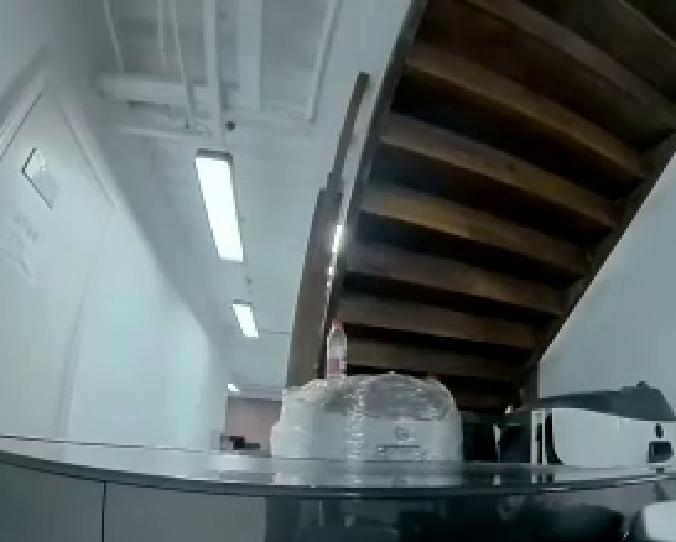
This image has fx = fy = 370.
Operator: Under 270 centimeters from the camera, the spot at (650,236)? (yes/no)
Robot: Yes
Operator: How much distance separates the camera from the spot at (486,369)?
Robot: 206 centimeters
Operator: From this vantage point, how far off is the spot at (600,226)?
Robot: 151 centimeters
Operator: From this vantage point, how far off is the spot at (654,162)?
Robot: 130 centimeters
